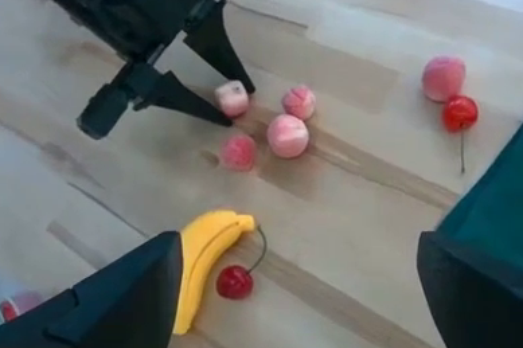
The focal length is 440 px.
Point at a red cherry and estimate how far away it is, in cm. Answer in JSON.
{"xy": [459, 109], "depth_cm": 31.1}
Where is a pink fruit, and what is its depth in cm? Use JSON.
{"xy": [287, 131], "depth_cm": 33.0}
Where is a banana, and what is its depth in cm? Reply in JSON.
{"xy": [214, 230], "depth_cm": 31.5}
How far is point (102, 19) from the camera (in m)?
0.301
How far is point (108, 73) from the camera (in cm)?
43.9
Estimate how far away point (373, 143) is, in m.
0.338
